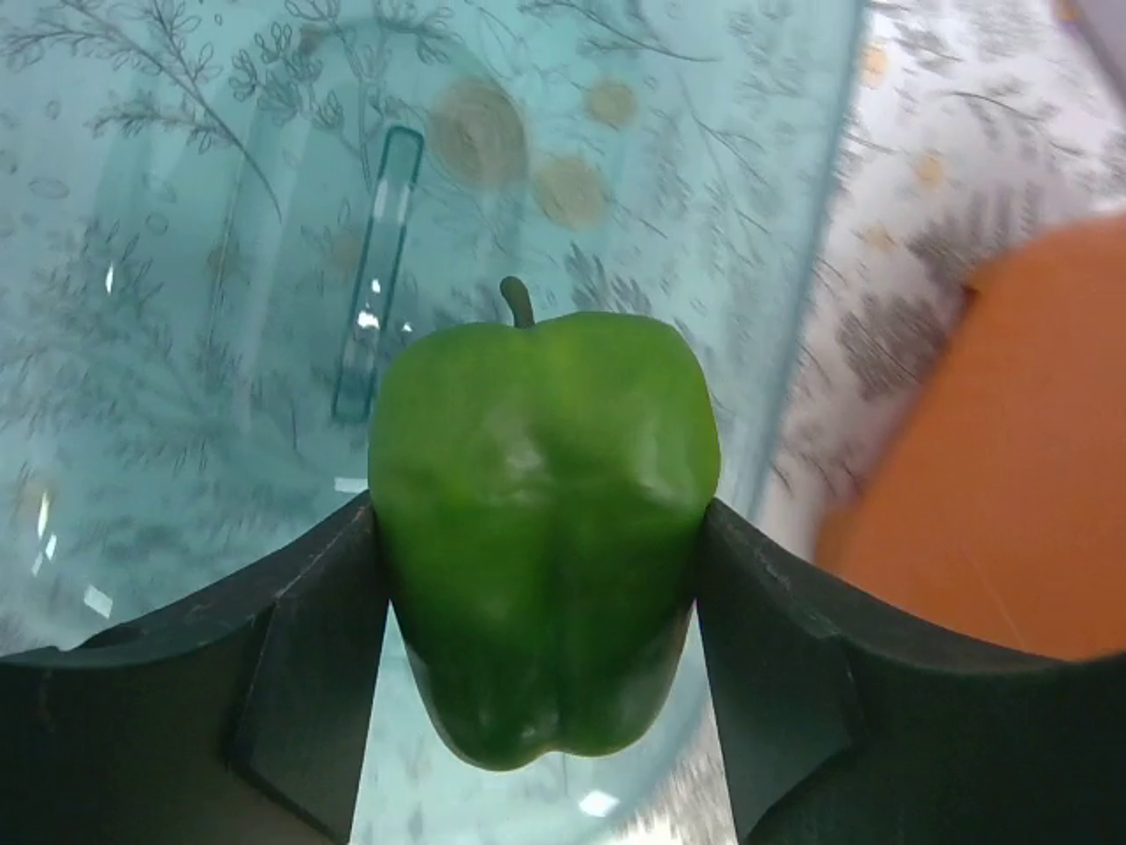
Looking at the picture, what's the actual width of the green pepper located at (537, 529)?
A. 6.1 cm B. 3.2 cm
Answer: A
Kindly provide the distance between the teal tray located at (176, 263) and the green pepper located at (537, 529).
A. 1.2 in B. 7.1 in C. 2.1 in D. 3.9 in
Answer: B
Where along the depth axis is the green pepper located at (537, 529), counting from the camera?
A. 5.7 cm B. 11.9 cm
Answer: B
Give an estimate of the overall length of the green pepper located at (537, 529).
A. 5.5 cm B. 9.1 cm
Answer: B
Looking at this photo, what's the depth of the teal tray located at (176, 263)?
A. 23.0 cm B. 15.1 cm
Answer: A
